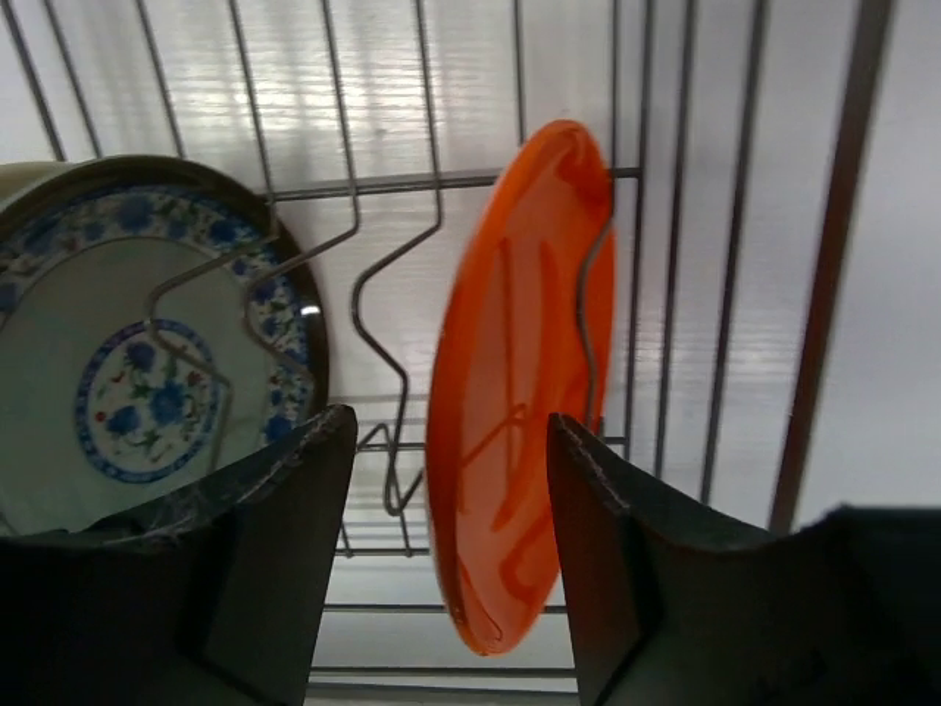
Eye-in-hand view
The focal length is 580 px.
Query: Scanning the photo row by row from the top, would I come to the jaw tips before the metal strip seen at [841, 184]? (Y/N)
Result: N
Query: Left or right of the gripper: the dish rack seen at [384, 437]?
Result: left
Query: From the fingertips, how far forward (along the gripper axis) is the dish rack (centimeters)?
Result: 6.4
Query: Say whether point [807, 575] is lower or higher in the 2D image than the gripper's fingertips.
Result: lower
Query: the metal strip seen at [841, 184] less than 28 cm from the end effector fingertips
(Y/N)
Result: Y
